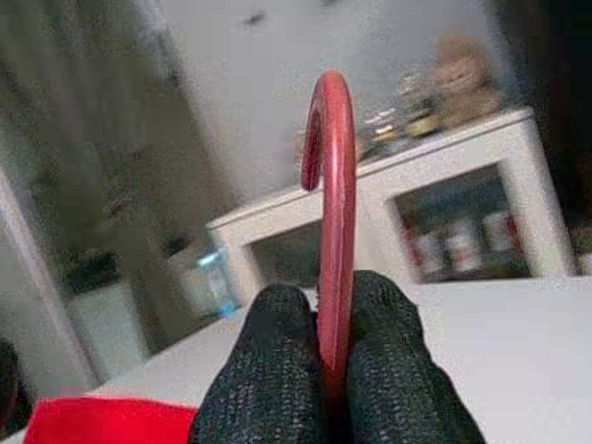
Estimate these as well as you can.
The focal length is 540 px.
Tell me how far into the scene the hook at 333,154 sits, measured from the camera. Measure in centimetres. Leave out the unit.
7.7
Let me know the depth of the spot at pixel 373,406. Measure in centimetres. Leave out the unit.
6.2
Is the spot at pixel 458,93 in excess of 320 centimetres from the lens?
No.
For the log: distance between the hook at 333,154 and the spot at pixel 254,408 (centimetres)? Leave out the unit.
3.6
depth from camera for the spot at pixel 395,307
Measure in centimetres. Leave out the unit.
8.1
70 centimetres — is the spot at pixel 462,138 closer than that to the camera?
No.
